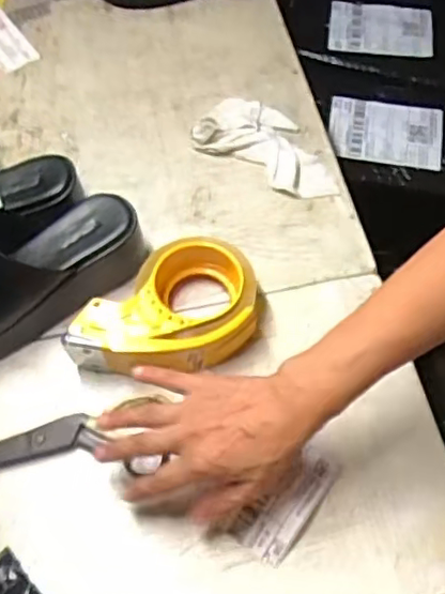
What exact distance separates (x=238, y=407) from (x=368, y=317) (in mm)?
115

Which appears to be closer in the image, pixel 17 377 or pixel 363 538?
pixel 363 538

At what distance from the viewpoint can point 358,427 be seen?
55.2 centimetres

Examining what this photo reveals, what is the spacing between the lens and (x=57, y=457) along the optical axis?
0.541m

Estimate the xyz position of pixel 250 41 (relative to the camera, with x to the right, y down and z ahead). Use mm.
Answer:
(35, -314, 763)

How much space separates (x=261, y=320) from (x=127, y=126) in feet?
0.919

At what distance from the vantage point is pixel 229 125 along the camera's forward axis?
68.0 centimetres

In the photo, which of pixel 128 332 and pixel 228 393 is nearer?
pixel 228 393

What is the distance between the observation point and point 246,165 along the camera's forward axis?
2.231 ft

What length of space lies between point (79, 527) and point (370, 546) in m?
0.231

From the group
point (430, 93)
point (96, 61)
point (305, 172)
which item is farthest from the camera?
point (430, 93)

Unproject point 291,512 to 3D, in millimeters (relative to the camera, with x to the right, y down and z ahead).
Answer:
(55, 170, 507)

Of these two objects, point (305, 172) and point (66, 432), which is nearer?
point (66, 432)

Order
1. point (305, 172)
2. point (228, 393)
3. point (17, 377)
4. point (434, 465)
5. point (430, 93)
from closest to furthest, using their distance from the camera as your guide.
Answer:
point (228, 393) < point (434, 465) < point (17, 377) < point (305, 172) < point (430, 93)

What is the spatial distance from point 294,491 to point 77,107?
490mm

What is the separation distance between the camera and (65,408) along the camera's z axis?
0.562 m

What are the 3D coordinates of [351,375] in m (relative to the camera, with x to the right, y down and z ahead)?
(0.086, 0.052, 0.419)

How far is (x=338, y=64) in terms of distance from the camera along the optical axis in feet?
2.971

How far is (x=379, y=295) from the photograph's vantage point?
41.5 centimetres

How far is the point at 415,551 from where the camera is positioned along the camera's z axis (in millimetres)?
492

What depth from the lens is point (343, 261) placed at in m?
0.623

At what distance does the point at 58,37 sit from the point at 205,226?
354mm

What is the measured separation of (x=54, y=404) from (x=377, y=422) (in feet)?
0.921
